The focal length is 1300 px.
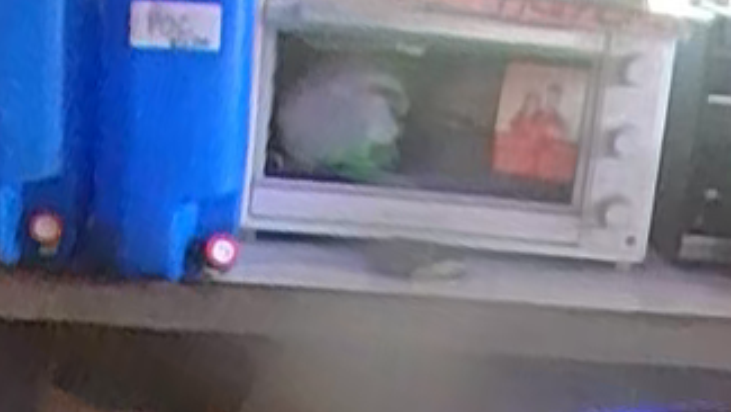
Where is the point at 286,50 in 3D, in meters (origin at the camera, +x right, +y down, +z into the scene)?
(-0.112, -0.221, 1.853)

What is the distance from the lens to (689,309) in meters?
1.799

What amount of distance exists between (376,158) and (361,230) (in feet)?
0.475

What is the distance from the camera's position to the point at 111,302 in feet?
5.071

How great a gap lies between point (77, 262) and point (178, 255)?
4.87 inches

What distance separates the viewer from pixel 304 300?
177.7 centimetres

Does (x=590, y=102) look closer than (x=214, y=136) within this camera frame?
No

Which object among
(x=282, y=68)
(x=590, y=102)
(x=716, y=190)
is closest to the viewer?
(x=590, y=102)

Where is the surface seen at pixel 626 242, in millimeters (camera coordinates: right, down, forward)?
(359, 49, 1776)

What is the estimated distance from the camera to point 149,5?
148.0 centimetres

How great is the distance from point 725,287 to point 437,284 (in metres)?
0.393

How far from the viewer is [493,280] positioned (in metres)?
1.862

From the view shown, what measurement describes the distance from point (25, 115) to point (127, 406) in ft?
1.996

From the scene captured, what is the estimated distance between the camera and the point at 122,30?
1.506 m

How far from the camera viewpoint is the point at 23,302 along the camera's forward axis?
60.98 inches

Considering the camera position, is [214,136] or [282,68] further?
[282,68]

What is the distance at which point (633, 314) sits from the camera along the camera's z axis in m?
1.796

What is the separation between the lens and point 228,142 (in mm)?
1552

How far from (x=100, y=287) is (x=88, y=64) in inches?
10.49

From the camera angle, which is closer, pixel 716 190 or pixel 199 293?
pixel 199 293

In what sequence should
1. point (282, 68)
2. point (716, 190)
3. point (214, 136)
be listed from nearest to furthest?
1. point (214, 136)
2. point (282, 68)
3. point (716, 190)

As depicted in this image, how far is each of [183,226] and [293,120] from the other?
1.305 feet

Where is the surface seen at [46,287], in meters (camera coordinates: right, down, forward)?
(-0.379, 0.096, 1.541)
